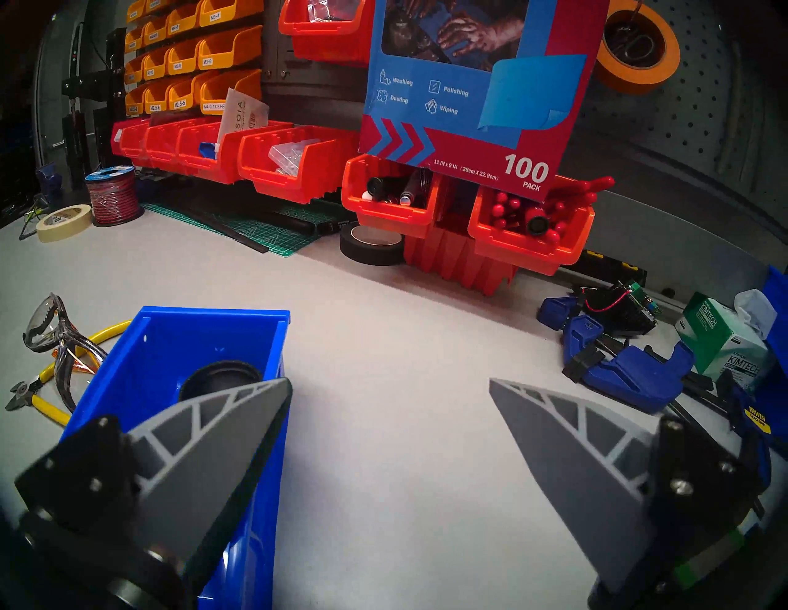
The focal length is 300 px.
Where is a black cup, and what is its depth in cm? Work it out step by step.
Pixel: (222, 375)
Opposite edges: (182, 385), (255, 367)
Apparent size = sqrt((255 - 182)^2 + (385 - 367)^2) = 75 px
Actual size ≈ 5.0 cm
Depth = focal length * actual size / apparent size = 300 * 5.0 / 75 = 20.0 cm
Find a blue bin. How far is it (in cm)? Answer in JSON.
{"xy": [204, 327], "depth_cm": 20.0}
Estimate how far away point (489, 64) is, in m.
0.204
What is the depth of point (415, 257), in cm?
42.8
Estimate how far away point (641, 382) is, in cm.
25.8
